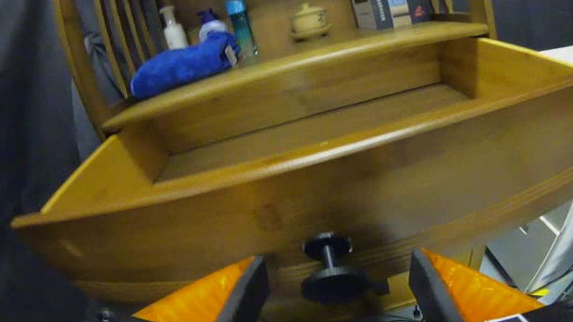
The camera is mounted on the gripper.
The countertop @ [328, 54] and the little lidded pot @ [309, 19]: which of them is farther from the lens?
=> the little lidded pot
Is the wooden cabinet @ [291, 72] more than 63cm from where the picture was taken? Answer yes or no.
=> no
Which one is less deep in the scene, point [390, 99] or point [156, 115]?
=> point [156, 115]
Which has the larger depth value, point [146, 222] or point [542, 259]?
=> point [542, 259]
